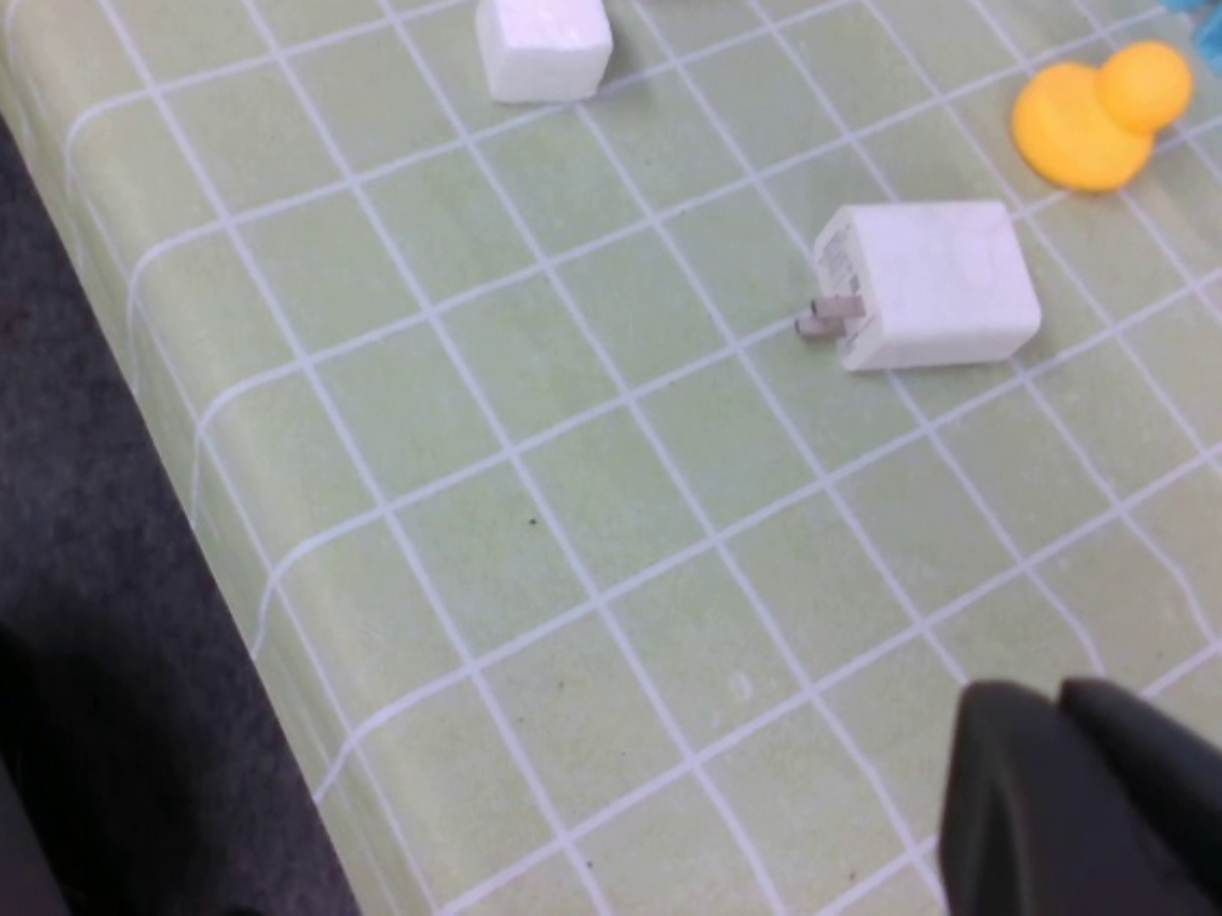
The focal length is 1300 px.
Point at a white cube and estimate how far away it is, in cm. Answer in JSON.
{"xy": [539, 20], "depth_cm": 38.3}
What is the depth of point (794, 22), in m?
0.44
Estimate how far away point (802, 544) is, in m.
0.36
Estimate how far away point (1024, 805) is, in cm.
9.1
